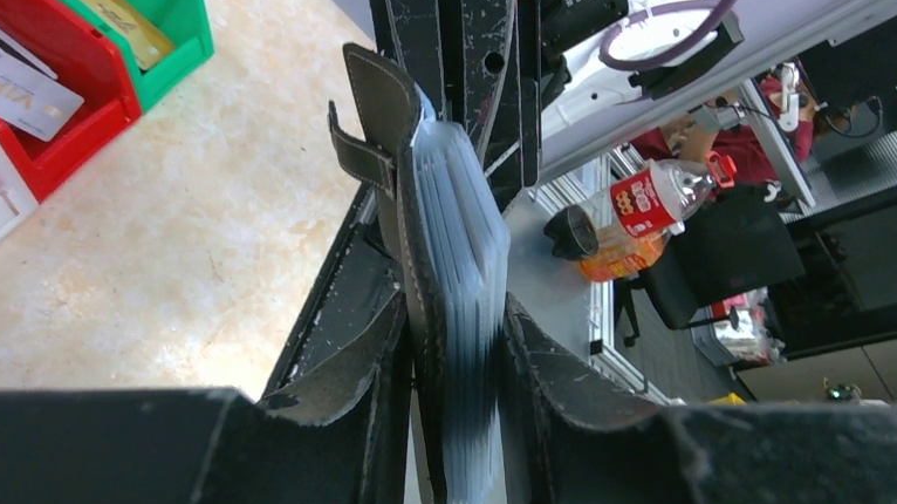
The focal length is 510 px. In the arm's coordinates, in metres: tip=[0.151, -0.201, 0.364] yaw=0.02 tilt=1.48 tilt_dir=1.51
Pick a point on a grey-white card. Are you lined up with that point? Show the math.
Grey-white card: pixel (11, 79)
Going straight down, the gripper lands at: (125, 458)
Gap right in the image ≈ -0.168 m
Gap up in the image ≈ 0.244 m
Image right, in the arm's axes = (cos(yaw), sin(yaw)) = (cos(0.02), sin(0.02)) = (1.000, 0.020)
Image up, in the arm's axes = (-sin(yaw), cos(yaw)) = (-0.020, 1.000)
Move = gap right × image right + gap up × image up = -0.168 × (1.000, 0.020) + 0.244 × (-0.020, 1.000) = (-0.173, 0.241) m
New position = tip + move = (0.151, -0.201) + (-0.173, 0.241) = (-0.022, 0.040) m
Distance to move = √((-0.173)² + 0.241²) = 0.297 m
Lined up (within 0.02 m)? 0.297 ≥ 0.02, so no
